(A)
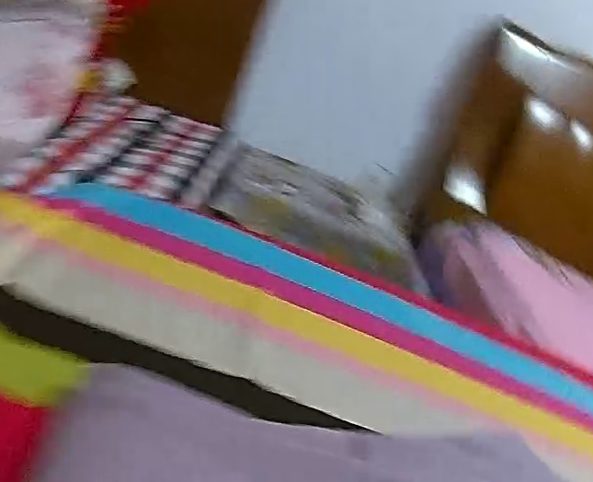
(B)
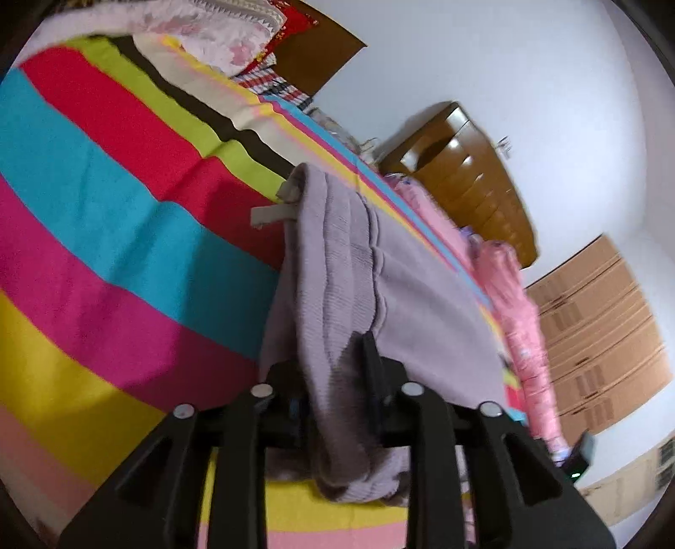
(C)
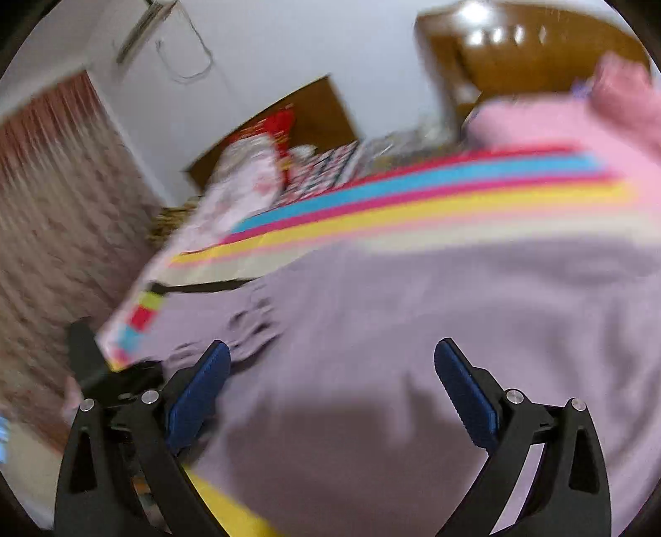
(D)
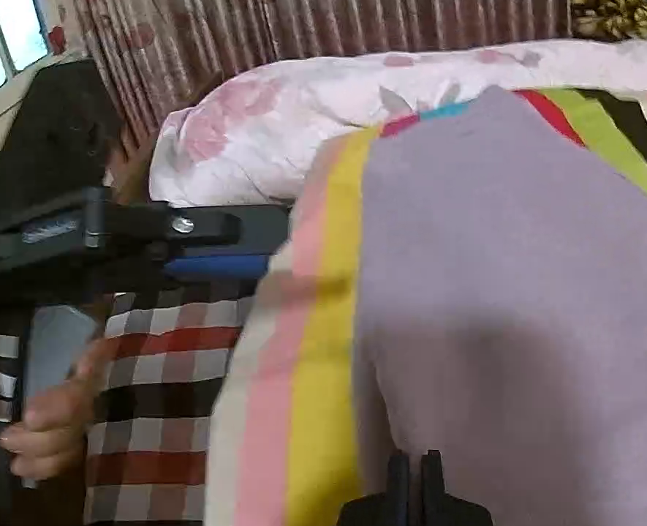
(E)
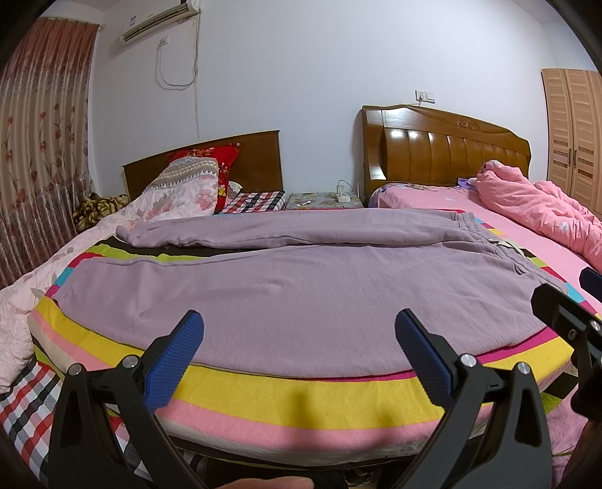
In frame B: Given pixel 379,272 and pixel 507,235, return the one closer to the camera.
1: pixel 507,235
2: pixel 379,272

2: pixel 379,272

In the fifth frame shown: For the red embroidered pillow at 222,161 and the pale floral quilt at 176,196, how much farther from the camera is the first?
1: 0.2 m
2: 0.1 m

1: 0.2 m

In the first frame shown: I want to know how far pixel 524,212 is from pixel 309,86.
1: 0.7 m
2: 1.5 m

1: 0.7 m

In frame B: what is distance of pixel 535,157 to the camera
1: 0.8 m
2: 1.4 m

2: 1.4 m

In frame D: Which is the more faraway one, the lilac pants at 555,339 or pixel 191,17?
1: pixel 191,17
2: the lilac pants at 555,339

1: pixel 191,17

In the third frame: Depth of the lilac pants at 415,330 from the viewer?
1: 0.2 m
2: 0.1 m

1: 0.2 m

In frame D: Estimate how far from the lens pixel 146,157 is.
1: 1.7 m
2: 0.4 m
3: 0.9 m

3: 0.9 m

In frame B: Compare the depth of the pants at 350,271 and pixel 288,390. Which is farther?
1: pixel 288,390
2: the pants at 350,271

2: the pants at 350,271

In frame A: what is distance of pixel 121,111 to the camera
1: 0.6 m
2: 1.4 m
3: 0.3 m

2: 1.4 m

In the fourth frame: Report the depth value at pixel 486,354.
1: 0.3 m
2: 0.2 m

2: 0.2 m

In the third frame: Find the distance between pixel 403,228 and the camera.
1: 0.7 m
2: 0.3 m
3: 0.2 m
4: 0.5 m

2: 0.3 m

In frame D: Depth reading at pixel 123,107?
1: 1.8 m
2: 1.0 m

1: 1.8 m

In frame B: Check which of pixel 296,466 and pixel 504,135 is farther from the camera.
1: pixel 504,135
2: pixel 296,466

1: pixel 504,135

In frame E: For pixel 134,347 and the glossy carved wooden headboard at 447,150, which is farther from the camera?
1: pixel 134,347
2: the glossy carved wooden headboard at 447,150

2: the glossy carved wooden headboard at 447,150

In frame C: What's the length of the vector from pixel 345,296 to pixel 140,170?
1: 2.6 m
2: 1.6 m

1: 2.6 m

